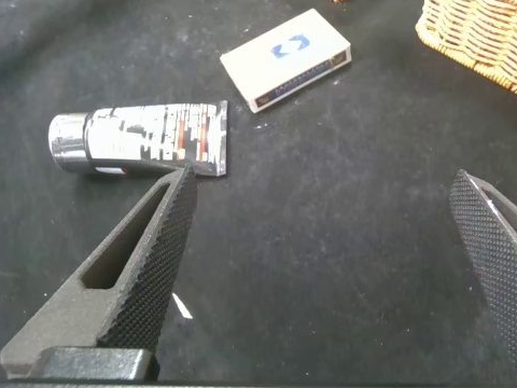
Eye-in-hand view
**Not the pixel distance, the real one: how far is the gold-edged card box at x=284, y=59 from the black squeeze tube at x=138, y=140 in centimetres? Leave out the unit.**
13.3

